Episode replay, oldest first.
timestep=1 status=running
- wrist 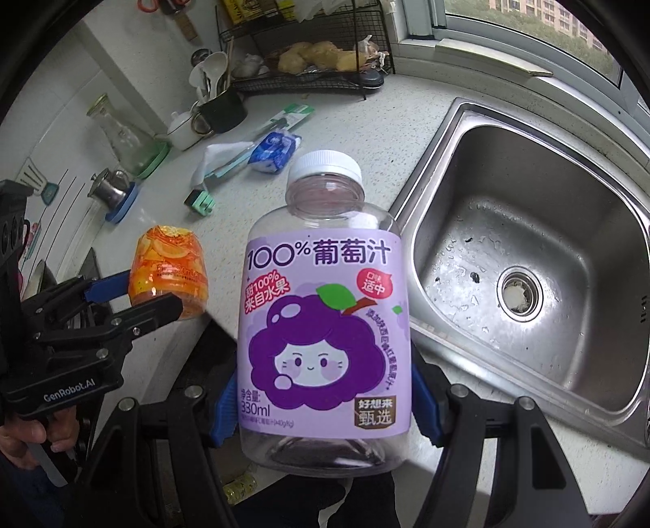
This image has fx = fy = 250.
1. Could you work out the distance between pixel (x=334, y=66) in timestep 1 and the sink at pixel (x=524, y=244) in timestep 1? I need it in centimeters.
47
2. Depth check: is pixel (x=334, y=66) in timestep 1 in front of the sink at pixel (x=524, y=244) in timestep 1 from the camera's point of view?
yes
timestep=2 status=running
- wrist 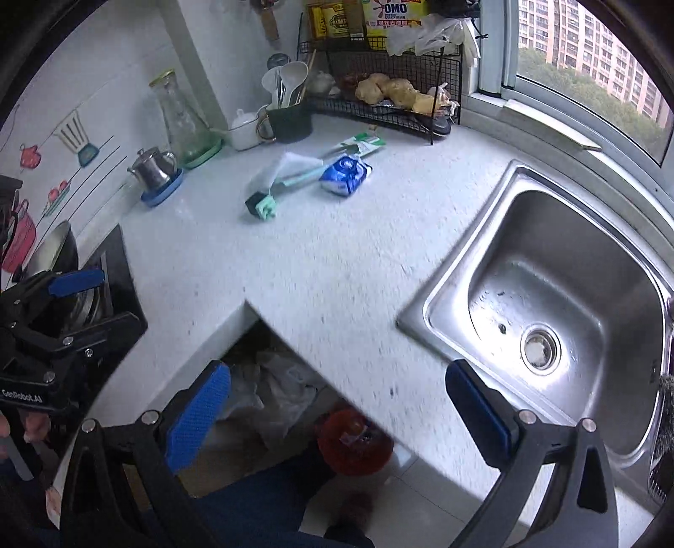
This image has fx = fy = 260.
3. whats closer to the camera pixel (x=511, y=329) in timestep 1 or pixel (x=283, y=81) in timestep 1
pixel (x=511, y=329) in timestep 1
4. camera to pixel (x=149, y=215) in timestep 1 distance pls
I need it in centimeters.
38
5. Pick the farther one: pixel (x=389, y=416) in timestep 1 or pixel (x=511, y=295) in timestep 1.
pixel (x=511, y=295) in timestep 1
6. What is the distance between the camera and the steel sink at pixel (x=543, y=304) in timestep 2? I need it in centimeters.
41
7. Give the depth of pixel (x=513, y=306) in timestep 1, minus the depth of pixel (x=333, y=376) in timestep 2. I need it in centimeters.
9
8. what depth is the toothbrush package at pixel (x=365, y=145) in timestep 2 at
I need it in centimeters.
40
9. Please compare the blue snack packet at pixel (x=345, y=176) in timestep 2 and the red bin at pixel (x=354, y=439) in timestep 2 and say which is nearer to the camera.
blue snack packet
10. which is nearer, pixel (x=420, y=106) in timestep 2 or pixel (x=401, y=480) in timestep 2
pixel (x=420, y=106) in timestep 2
